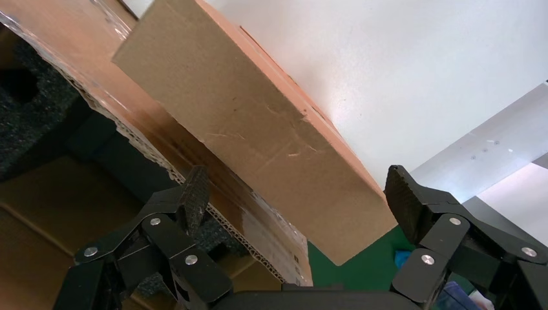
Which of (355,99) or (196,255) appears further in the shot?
(355,99)

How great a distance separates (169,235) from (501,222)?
0.929 meters

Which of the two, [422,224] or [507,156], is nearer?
[422,224]

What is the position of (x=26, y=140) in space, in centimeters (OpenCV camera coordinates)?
(-29.1, -2.1, 32.5)

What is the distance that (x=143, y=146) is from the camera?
0.180m

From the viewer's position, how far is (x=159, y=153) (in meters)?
0.180

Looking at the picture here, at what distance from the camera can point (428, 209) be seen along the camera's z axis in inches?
4.59

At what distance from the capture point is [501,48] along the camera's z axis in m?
0.357

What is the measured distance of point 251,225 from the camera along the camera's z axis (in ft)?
0.766

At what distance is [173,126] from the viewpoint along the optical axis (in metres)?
0.222

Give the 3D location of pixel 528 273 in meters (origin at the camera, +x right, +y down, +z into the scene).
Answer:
(0.075, 0.034, 0.083)

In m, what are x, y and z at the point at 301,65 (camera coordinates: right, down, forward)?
(0.034, -0.119, 0.360)

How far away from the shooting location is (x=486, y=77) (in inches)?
14.72

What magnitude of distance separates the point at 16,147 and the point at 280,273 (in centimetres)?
34.1

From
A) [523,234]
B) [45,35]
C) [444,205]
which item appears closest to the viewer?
[444,205]

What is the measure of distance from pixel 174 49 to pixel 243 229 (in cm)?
14.1

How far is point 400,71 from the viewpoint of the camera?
368 millimetres

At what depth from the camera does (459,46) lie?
355 mm

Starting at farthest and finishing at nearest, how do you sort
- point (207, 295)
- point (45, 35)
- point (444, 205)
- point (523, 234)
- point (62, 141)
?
point (523, 234) → point (62, 141) → point (45, 35) → point (444, 205) → point (207, 295)

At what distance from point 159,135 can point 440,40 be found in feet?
1.159

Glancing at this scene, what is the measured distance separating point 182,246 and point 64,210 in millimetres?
414

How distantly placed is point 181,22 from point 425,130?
0.389m

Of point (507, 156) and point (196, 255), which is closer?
point (196, 255)
